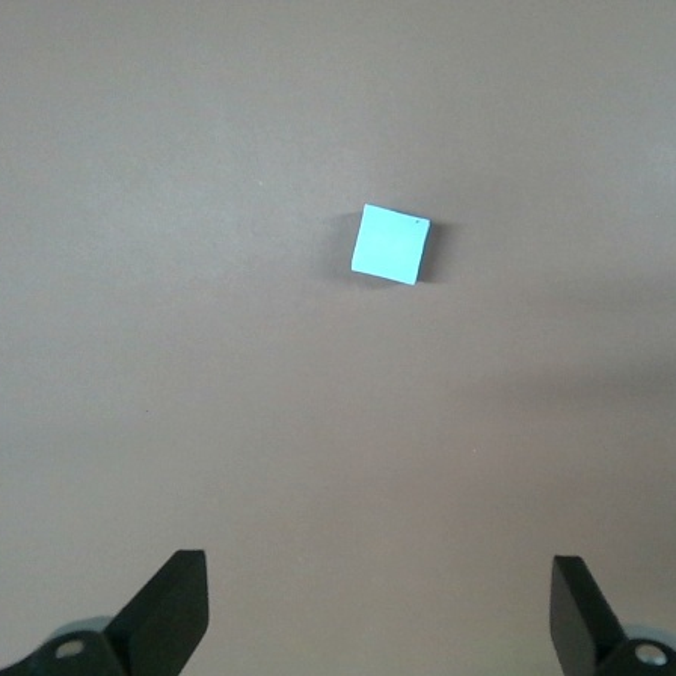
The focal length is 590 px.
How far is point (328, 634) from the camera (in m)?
0.669
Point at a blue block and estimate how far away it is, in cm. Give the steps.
Location: (390, 245)
Edges: (358, 237), (423, 252)
Apparent span = sqrt((423 - 358)^2 + (252 - 237)^2) = 67 px
True span: about 5.9 cm
Distance from the camera = focal length * true span / apparent span = 590 * 5.9 / 67 = 52.0 cm
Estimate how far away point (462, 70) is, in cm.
54.2
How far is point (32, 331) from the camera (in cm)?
60.9
